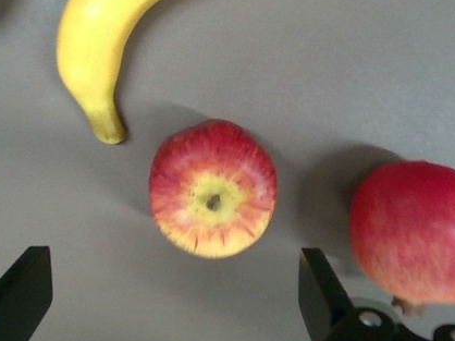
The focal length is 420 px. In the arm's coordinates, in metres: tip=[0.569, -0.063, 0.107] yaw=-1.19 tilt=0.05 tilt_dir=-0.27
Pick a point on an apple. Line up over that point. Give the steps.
Apple: at (213, 185)
Going straight down, the gripper lands at: (178, 230)
Offset right in the image ~ 0.019 m
Offset up in the image ~ 0.023 m
Image right, in the arm's axes = (cos(yaw), sin(yaw)) = (cos(-1.19), sin(-1.19)) = (0.372, -0.928)
Image up, in the arm's axes = (-sin(yaw), cos(yaw)) = (0.928, 0.372)
Move = offset right * image right + offset up * image up = 0.019 * (0.372, -0.928) + 0.023 * (0.928, 0.372) = (0.028, -0.009) m
New position = tip + move = (0.569, -0.063) + (0.028, -0.009) = (0.597, -0.072) m
Length of the move = sqrt(0.028**2 + (-0.009)**2) = 0.029 m
Lined up to begin with (within 0.02 m)? 0.029 >= 0.02, so no
